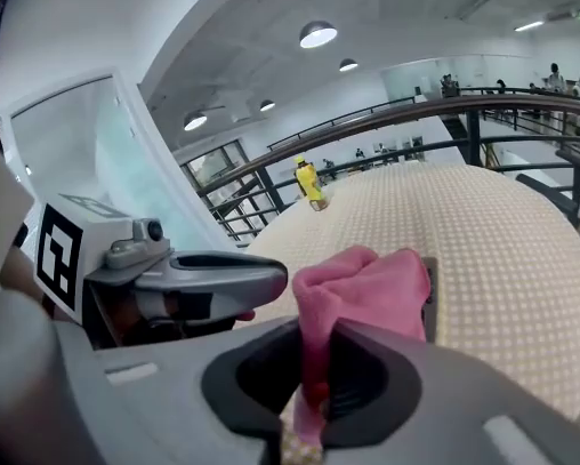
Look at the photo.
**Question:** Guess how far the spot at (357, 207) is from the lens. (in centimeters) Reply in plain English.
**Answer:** Maybe 54 cm.

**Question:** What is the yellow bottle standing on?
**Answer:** The table with the checkered cloth

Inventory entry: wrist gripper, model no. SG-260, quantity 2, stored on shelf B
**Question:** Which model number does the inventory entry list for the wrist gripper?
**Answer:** The entry lists the model number as SG-260.

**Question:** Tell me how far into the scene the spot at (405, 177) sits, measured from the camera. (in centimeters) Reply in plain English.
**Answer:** Its depth is about 54 cm.

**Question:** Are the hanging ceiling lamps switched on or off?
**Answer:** On

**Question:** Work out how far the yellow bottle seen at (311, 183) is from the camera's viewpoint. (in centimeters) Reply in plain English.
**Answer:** Somewhere near 60 cm.

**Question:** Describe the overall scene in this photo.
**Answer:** A gripper holds a pink cloth over a table with a pale checkered covering, and a yellow bottle stands towards the far side. Behind the table are dark railings, white walls and round ceiling lamps. Another device with a black-and-white square marker is visible on the left.

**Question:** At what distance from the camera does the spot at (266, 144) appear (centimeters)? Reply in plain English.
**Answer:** 753 cm from the camera.

